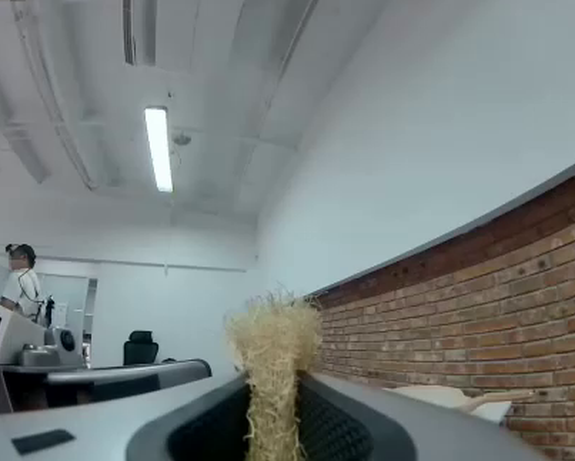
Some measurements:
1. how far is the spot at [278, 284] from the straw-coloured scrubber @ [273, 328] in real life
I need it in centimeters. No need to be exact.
257
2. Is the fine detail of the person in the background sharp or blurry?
Blurry.
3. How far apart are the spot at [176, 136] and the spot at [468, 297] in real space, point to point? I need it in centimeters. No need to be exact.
263
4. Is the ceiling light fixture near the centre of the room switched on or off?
Switched on.
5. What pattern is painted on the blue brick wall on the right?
The bricks are reddish-brown, not blue.
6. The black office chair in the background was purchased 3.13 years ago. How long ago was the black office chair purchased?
The black office chair was purchased 3.13 years ago.
